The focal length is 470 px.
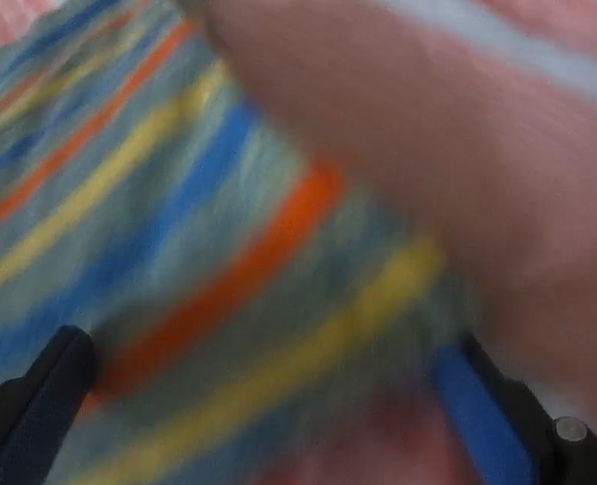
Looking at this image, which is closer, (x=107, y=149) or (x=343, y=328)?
(x=343, y=328)

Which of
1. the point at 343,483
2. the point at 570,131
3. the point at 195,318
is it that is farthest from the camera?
the point at 570,131

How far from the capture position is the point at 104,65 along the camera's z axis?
186 mm

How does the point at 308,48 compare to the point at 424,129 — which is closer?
the point at 424,129

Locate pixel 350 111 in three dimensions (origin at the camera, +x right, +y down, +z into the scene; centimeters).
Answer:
(1.9, -4.6, 16.1)

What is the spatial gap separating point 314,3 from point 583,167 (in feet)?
0.47

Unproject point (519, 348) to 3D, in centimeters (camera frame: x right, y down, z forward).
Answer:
(5.5, 2.7, 10.6)

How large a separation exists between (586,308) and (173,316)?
0.355 feet

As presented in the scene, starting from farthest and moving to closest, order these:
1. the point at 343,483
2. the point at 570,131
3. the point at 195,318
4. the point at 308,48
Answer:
the point at 308,48, the point at 570,131, the point at 195,318, the point at 343,483

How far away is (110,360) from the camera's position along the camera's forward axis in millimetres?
108

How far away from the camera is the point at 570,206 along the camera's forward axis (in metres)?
0.13

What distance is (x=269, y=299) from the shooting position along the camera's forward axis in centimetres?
11.2

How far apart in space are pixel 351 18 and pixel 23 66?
170mm

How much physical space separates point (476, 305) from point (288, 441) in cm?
5.6

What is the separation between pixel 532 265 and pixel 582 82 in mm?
91

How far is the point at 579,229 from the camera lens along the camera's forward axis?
4.78 inches

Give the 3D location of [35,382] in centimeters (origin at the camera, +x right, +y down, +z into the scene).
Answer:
(-5.3, 3.0, 8.1)

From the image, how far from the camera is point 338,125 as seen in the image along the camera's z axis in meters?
0.16

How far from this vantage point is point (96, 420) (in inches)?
3.93

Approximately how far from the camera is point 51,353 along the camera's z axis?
0.09 metres

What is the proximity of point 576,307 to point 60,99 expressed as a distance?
20.9 cm

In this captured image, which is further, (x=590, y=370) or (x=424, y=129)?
(x=424, y=129)

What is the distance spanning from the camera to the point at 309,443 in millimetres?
94
